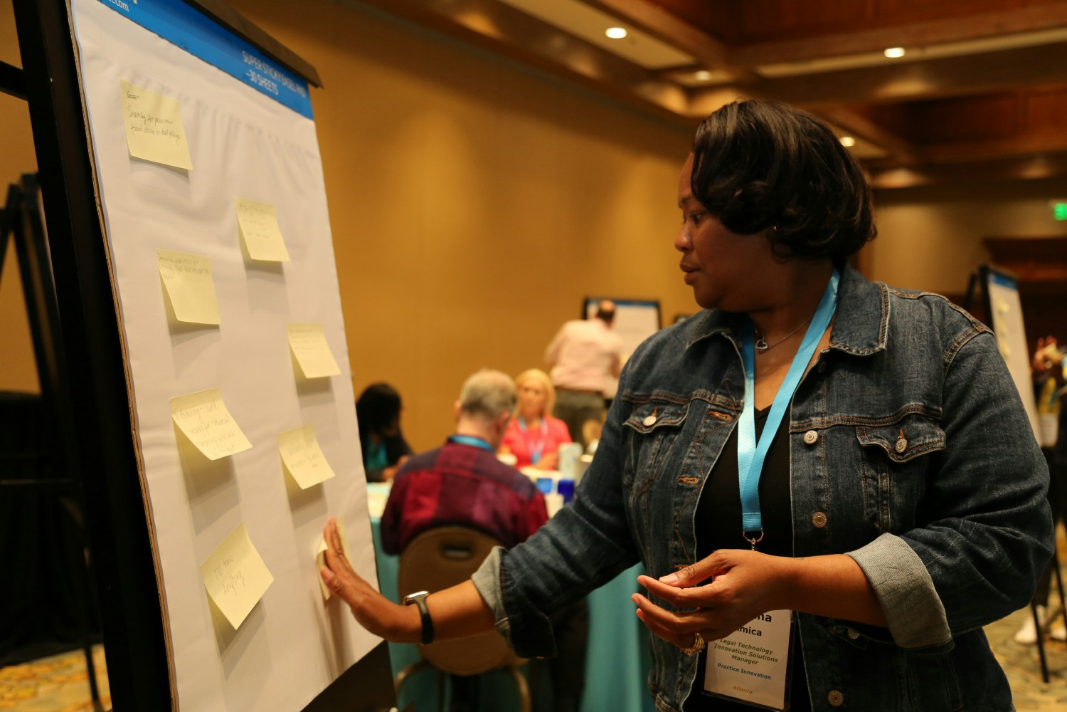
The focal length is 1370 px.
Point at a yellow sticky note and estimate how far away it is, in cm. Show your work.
Position in the image: (236, 575)
Edges: (235, 628), (241, 522)
Span in pixels = √((241 - 235)² + (628 - 522)²) = 106 px
Actual span ≈ 10.2 cm
Distance = focal length · actual span / span in pixels = 1370 · 10.2 / 106 = 131.8 cm
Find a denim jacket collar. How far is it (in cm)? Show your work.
Position in the image: (846, 318)
Edges: (693, 331), (887, 312)
Span in pixels = √((887 - 693)² + (331 - 312)²) = 195 px
Actual span ≈ 20.7 cm
Distance = focal length · actual span / span in pixels = 1370 · 20.7 / 195 = 145.4 cm
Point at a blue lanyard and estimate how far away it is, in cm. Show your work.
Position in the image: (778, 409)
Edges: (742, 535), (836, 268)
Span in pixels = √((836 - 742)² + (535 - 268)²) = 283 px
Actual span ≈ 29.6 cm
Distance = focal length · actual span / span in pixels = 1370 · 29.6 / 283 = 143.3 cm
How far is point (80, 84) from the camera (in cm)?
119.0
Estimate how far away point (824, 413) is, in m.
1.41
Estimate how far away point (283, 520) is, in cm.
144.5
